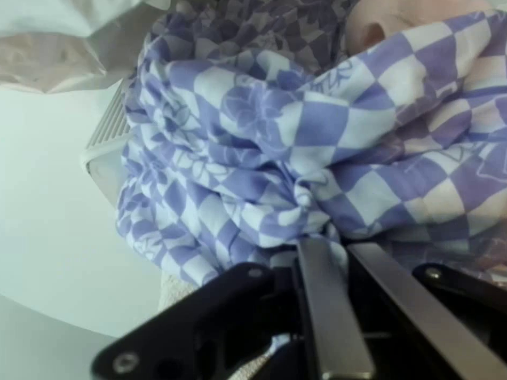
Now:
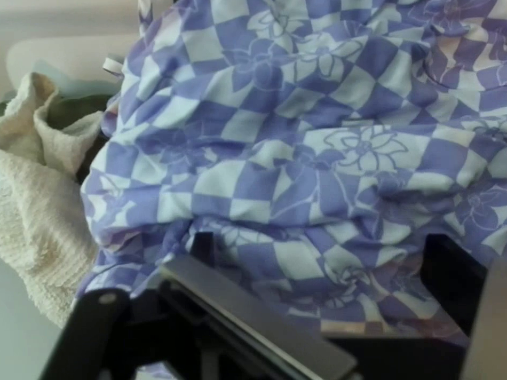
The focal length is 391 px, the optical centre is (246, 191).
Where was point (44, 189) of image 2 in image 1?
hidden
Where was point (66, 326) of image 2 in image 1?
on the gripper
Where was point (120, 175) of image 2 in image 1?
hidden
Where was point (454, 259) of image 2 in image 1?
on the gripper
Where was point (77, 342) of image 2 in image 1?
on the gripper
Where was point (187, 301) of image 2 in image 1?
on the gripper
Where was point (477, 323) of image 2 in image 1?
on the gripper
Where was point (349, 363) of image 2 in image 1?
on the gripper
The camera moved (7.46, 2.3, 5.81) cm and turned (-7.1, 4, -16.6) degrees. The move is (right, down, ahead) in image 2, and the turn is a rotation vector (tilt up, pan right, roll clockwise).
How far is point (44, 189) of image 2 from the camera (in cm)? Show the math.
In image 1: hidden, so can't triangulate
Depth ≈ 22.7 cm
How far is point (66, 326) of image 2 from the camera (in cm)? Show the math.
In image 1: it moves with the camera, so can't triangulate
Depth ≈ 9.0 cm
